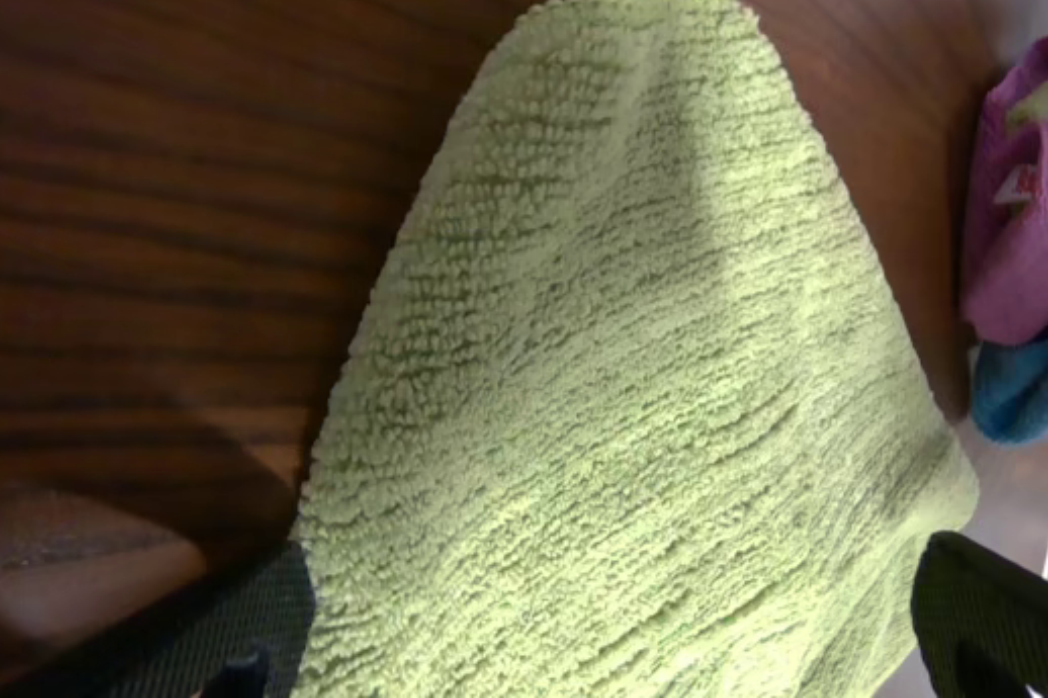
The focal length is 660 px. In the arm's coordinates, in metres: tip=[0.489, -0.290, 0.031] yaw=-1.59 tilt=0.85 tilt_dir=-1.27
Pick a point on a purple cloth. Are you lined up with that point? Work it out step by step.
Purple cloth: at (1028, 239)
Spot straight below the gripper: (476, 505)
Gap right in the image ≈ 0.234 m
Gap up in the image ≈ 0.037 m
Image right, in the arm's axes = (cos(yaw), sin(yaw)) = (cos(-1.59), sin(-1.59)) = (-0.019, -1.000)
Image up, in the arm's axes = (-sin(yaw), cos(yaw)) = (1.000, -0.019)
Move = gap right × image right + gap up × image up = 0.234 × (-0.019, -1.000) + 0.037 × (1.000, -0.019) = (0.033, -0.235) m
Target = tip + move = (0.489, -0.290) + (0.033, -0.235) = (0.522, -0.525) m
Length of the move = √(0.033² + (-0.235)²) = 0.237 m
Lined up (within 0.02 m)? 0.237 ≥ 0.02, so no
